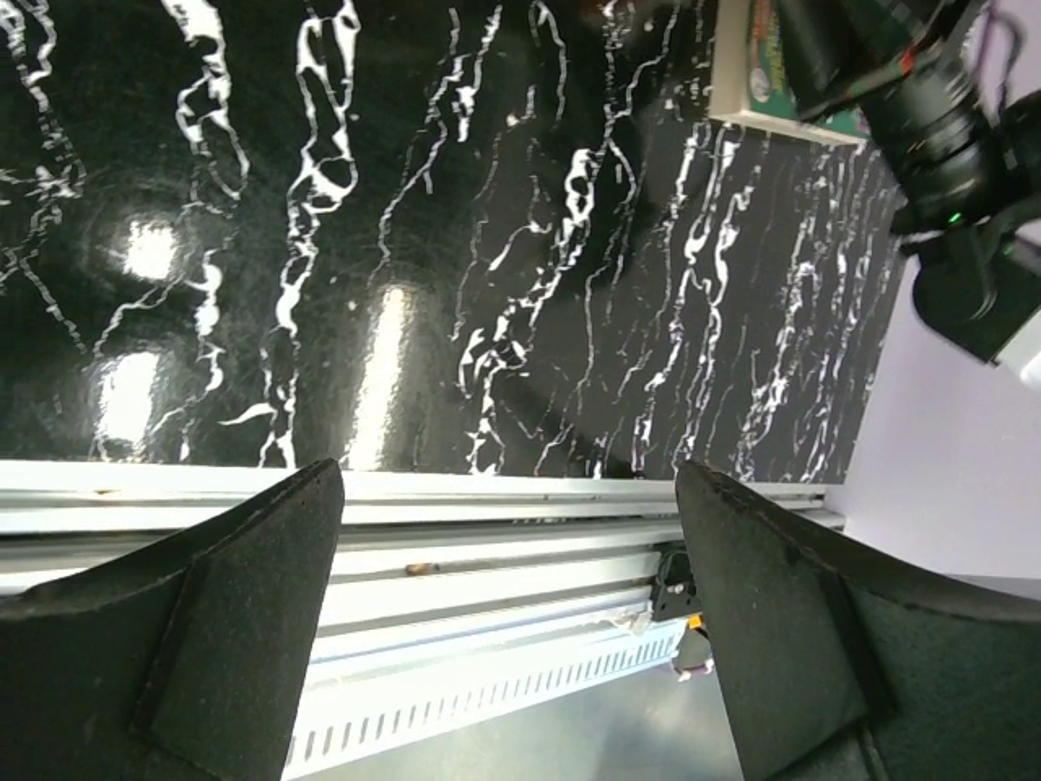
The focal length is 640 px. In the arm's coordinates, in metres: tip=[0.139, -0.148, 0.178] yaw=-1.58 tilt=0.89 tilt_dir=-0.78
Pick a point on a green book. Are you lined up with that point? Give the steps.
Green book: at (750, 85)
Spot straight below the gripper: (255, 355)
Offset right in the picture ≈ 0.329 m
Offset up in the picture ≈ 0.150 m
Picture right, in the arm's axes = (cos(yaw), sin(yaw)) = (cos(-1.58), sin(-1.58)) = (-0.009, -1.000)
Picture up, in the arm's axes = (-sin(yaw), cos(yaw)) = (1.000, -0.009)
Move = offset right * picture right + offset up * picture up = 0.329 * (-0.009, -1.000) + 0.150 * (1.000, -0.009) = (0.147, -0.330) m
New position = tip + move = (0.139, -0.148) + (0.147, -0.330) = (0.286, -0.478) m
Length of the move = sqrt(0.147^2 + (-0.330)^2) = 0.361 m
Lined up (within 0.02 m)? 0.361 >= 0.02, so no
